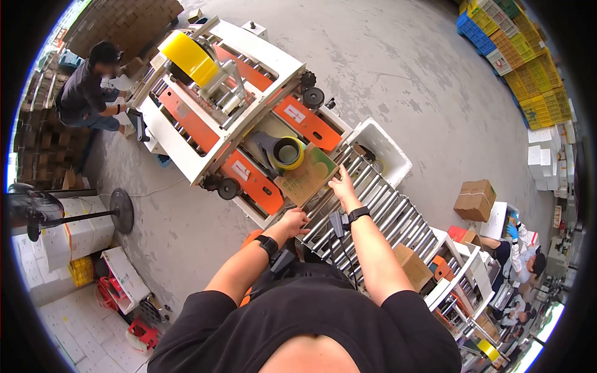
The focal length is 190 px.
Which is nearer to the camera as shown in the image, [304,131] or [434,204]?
[304,131]

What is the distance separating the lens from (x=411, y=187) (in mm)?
1235

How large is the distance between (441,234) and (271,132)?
871 mm

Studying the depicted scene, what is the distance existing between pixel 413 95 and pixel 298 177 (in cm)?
130.9

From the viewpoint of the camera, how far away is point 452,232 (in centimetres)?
113.3

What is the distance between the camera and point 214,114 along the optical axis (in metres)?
0.619

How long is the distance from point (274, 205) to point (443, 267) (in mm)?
811

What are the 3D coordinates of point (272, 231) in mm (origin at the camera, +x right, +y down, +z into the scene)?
(-64, 114, 458)

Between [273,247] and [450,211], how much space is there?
4.888ft

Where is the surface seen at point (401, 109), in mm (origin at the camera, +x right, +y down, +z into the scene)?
(780, -576, 1225)

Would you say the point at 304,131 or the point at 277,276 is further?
the point at 304,131

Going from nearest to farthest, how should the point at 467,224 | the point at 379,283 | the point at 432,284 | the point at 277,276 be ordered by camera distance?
the point at 379,283 < the point at 277,276 < the point at 432,284 < the point at 467,224

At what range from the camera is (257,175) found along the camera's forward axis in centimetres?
66.7

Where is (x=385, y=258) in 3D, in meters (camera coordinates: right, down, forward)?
(0.168, 0.142, 0.324)

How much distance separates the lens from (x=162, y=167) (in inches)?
51.56

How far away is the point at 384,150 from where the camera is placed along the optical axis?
1.072m

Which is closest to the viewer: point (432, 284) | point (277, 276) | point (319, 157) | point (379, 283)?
point (379, 283)

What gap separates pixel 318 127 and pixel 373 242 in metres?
0.443

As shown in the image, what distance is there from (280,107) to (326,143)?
0.214m

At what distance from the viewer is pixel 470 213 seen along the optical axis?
3.147 ft

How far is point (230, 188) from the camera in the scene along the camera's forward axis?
633 millimetres

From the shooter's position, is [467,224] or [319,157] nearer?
[319,157]

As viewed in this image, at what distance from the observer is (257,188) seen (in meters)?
0.665
